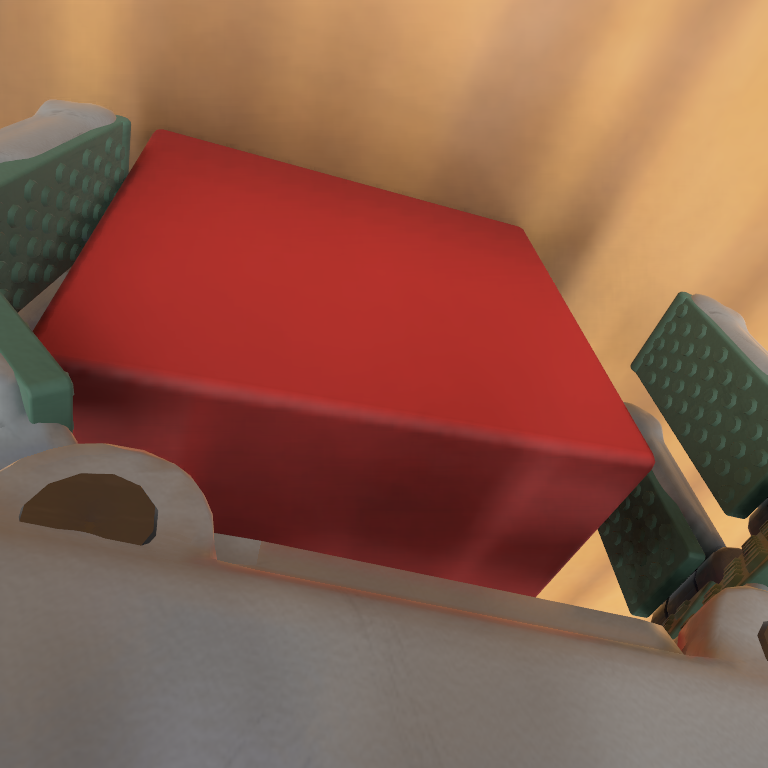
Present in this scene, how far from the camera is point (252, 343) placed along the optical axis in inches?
3.17

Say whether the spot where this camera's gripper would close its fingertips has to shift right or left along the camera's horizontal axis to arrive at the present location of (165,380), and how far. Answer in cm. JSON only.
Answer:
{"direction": "left", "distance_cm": 2.8}

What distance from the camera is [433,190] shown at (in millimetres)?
141

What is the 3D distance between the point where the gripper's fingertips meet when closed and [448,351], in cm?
3.6

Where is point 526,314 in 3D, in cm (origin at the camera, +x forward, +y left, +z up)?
(11.3, -2.7, 1.3)

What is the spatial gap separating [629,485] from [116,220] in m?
0.092

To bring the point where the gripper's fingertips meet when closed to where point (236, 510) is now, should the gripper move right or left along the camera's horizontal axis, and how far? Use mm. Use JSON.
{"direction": "left", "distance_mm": 23}

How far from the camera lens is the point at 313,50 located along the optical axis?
11.9 cm

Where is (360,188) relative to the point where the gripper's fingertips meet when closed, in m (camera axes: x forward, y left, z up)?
(0.006, 0.006, 0.030)

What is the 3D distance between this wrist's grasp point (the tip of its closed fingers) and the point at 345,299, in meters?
0.033

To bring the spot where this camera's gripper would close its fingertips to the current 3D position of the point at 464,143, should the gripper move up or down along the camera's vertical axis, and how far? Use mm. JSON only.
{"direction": "up", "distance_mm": 41}

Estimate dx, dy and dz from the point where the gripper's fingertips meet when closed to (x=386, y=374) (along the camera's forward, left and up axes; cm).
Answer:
(-4.4, 0.1, -1.3)

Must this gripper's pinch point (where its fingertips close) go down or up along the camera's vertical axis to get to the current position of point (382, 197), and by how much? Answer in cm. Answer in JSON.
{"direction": "up", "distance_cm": 2.8}

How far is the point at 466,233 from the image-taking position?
0.438 feet

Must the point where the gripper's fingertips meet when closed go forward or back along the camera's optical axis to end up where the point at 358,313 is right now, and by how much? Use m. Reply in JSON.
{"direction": "back", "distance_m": 0.034}

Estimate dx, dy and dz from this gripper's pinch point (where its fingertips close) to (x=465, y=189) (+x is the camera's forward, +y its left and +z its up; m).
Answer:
(0.013, -0.019, 0.033)

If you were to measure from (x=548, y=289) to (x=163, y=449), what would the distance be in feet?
0.278

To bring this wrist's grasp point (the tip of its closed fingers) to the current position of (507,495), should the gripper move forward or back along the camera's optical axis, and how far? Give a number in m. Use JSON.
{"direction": "back", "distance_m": 0.037}

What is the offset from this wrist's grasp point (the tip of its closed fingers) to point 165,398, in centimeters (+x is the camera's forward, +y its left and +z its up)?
(-5.6, 2.8, -1.6)

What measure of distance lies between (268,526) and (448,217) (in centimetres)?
8.4
